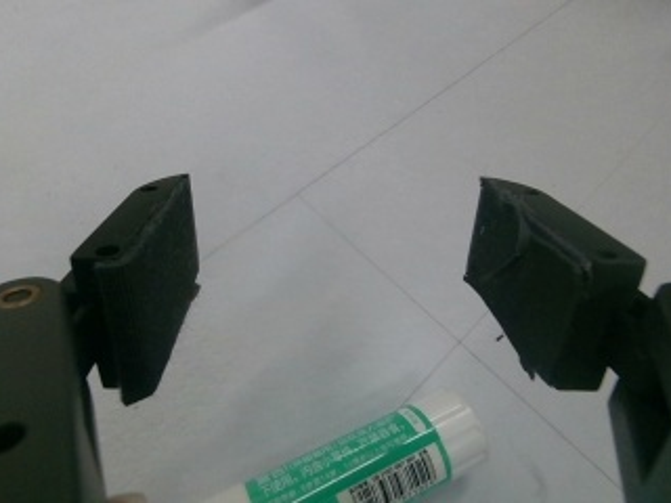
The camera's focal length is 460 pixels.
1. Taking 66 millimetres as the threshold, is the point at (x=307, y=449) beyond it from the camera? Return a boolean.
true
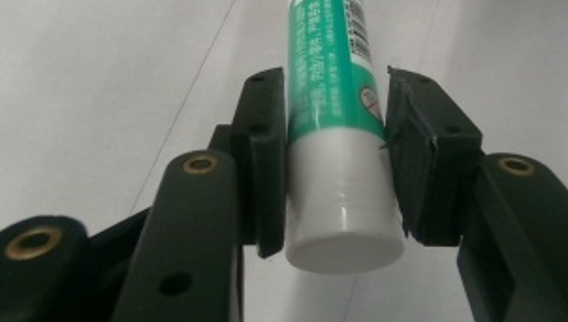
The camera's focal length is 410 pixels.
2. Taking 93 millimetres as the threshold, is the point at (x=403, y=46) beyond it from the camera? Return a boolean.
true
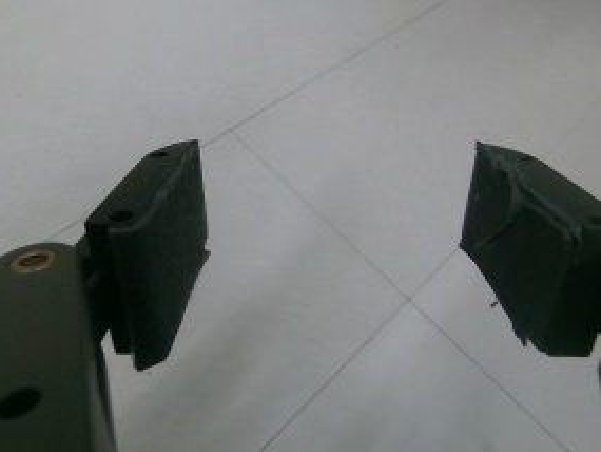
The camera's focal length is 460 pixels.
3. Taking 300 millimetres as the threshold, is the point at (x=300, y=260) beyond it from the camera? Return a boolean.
false
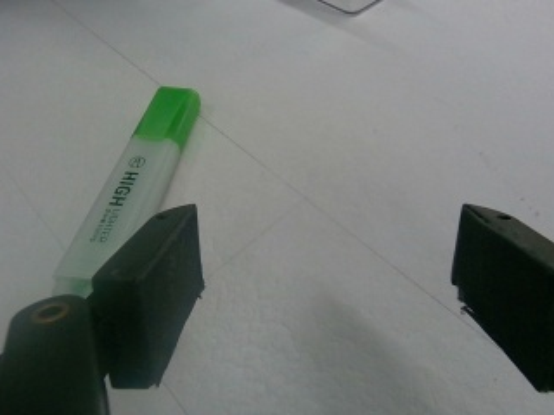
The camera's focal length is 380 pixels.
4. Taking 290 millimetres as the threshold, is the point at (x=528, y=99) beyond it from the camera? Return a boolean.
false
